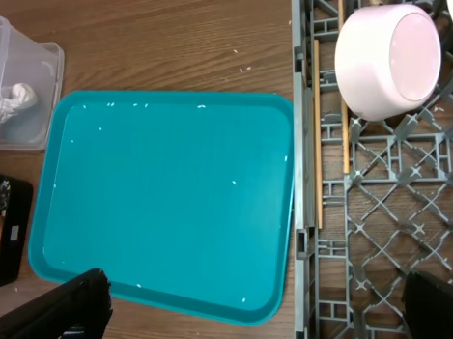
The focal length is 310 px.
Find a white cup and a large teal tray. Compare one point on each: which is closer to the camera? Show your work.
White cup: pixel (387, 51), depth ≈ 27.7 cm
Large teal tray: pixel (164, 202), depth ≈ 45.6 cm
Compare the depths: 27.7 < 45.6
Closer to the camera: white cup
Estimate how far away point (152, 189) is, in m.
0.464
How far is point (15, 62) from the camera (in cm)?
45.9
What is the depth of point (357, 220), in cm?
37.6
